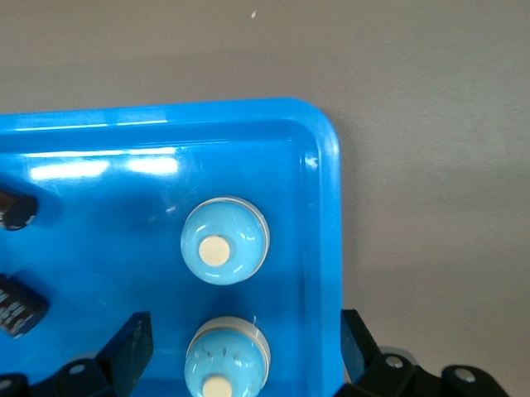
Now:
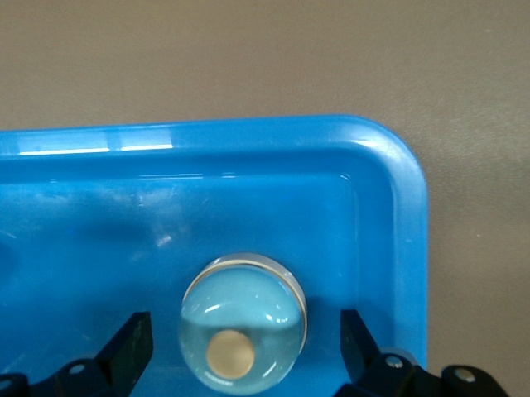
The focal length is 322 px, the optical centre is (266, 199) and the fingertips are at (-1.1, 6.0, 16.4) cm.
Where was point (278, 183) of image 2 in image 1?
[248, 147]
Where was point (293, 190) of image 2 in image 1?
[258, 152]
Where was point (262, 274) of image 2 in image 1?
[238, 206]
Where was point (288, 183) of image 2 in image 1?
[255, 146]
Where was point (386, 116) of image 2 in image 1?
[321, 99]
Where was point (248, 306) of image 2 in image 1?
[228, 224]
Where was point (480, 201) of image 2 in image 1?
[385, 156]
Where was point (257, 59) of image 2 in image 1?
[233, 61]
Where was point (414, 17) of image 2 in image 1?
[339, 31]
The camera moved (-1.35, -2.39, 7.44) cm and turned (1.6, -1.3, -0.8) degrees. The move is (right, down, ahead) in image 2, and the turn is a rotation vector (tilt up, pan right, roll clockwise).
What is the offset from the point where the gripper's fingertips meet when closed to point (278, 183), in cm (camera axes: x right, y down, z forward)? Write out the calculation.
Same point in image 1: (248, 147)
Lens distortion: small
With the camera's turn undone = (248, 147) rotated by (-1.6, 1.3, 0.8) degrees = (256, 156)
Disparity in y = 156 - 183 = -27 px
Pixels from centre = 156 - 199 = -43 px
Depth = (focal length · move down - pixels from centre · move ahead) / disparity = (322 · (-2.39) - (-43) · 7.44) / (-27) = (-769.58 - (-319.92)) / (-27) = -449.66 / (-27) = 16.7 cm
Right of the camera = (x - centre x) · depth / focal length = (278 - 266) · 16.7 / 322 = 0.6 cm
Down from the camera = (y - centre y) · depth / focal length = (183 - 199) · 16.7 / 322 = -0.8 cm
From the fingertips = (right, down, depth) - fingertips = (0.6, -0.8, 16.7) - (-1.1, 6.0, 16.4) = (1.7, -6.8, 0.3) cm
Would closing now pinch that exact spot? no
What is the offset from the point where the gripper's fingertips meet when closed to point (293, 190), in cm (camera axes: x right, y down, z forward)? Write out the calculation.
Same point in image 1: (258, 152)
Lens distortion: small
With the camera's turn undone = (258, 152) rotated by (-1.6, 1.3, 0.8) degrees = (266, 161)
Disparity in y = 161 - 190 = -29 px
Pixels from centre = 161 - 199 = -38 px
Depth = (focal length · move down - pixels from centre · move ahead) / disparity = (322 · (-2.39) - (-38) · 7.44) / (-29) = (-769.58 - (-282.72)) / (-29) = -486.86 / (-29) = 16.8 cm
Right of the camera = (x - centre x) · depth / focal length = (293 - 266) · 16.8 / 322 = 1.4 cm
Down from the camera = (y - centre y) · depth / focal length = (190 - 199) · 16.8 / 322 = -0.5 cm
From the fingertips = (right, down, depth) - fingertips = (1.4, -0.5, 16.8) - (-1.1, 6.0, 16.4) = (2.5, -6.5, 0.4) cm
Would closing now pinch that exact spot? no
